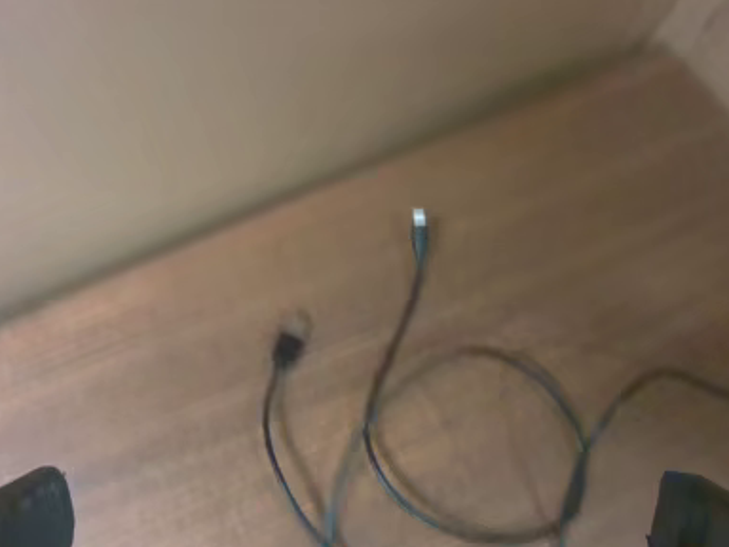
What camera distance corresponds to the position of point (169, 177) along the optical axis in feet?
1.182

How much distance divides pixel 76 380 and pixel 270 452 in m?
0.123

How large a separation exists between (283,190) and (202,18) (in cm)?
15.8

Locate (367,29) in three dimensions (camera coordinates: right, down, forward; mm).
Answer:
(2, -133, 336)

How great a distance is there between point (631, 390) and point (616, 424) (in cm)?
2.5

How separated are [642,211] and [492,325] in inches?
5.71

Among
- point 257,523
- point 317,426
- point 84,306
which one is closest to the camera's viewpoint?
point 257,523

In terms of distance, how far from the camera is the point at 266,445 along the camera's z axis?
35.3 centimetres

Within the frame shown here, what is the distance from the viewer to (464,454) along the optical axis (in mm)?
356

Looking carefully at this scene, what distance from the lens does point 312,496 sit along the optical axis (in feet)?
1.122

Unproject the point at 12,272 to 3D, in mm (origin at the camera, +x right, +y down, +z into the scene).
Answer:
(-209, 0, 366)

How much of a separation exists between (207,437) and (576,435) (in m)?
0.216

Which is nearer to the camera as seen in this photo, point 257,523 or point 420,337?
point 257,523

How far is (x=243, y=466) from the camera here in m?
0.347

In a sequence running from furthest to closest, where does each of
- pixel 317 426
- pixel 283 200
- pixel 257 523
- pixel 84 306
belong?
pixel 283 200 > pixel 84 306 > pixel 317 426 > pixel 257 523

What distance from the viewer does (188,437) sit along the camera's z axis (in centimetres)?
35.2

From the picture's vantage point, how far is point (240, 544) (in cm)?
33.0

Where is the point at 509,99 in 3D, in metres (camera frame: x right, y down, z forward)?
(0.111, -0.132, 0.467)

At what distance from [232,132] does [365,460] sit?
7.99 inches

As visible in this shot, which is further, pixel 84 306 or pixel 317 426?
pixel 84 306

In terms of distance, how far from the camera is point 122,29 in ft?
0.871

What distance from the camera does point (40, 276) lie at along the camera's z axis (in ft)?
1.251

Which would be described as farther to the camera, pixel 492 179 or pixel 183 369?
pixel 492 179
